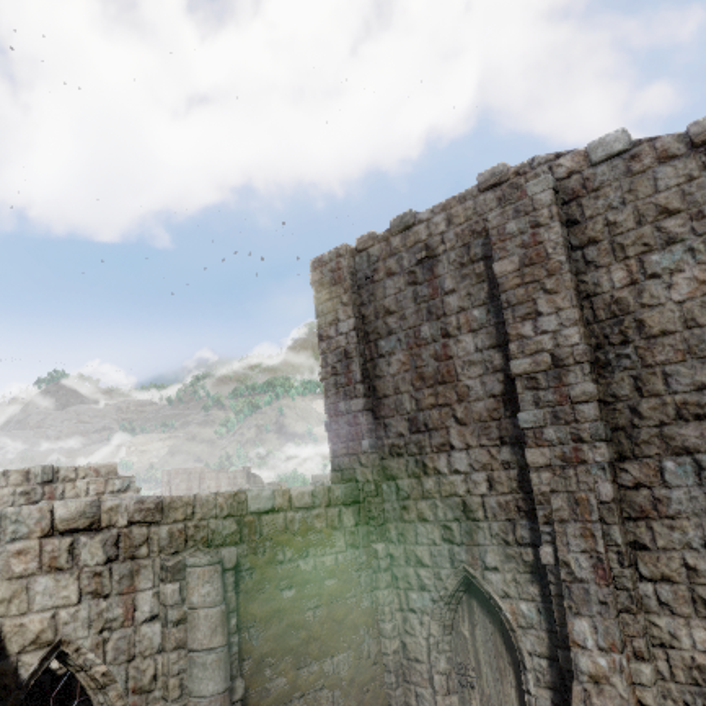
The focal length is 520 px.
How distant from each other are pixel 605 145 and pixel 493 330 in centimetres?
379

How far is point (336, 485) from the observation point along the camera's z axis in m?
11.6

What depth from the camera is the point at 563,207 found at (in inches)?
406

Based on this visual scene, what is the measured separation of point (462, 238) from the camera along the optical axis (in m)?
11.6

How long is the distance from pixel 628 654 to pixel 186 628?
6857 millimetres

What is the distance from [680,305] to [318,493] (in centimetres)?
734

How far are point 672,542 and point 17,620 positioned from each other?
9568 mm

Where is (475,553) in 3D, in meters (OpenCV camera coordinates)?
(2.39, 4.02, 10.62)

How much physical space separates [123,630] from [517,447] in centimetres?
750

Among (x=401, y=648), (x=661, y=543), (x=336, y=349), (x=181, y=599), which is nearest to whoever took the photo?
(x=181, y=599)

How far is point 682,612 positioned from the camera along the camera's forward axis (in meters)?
8.36

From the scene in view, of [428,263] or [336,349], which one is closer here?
[428,263]

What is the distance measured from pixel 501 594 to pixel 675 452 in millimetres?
4060

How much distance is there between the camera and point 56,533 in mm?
6953

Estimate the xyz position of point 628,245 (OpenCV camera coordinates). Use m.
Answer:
(4.67, -1.83, 9.50)

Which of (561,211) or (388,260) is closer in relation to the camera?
(561,211)

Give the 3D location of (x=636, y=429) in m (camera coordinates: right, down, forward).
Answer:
(4.62, 1.28, 9.07)

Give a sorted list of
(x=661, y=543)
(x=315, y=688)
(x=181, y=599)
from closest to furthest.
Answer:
(x=181, y=599) → (x=661, y=543) → (x=315, y=688)

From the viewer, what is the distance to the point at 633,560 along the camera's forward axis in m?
8.85

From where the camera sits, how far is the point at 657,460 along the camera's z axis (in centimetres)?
882

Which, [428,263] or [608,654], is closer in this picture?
[608,654]

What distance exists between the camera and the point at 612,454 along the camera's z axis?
9151 mm

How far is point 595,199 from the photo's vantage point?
9944mm
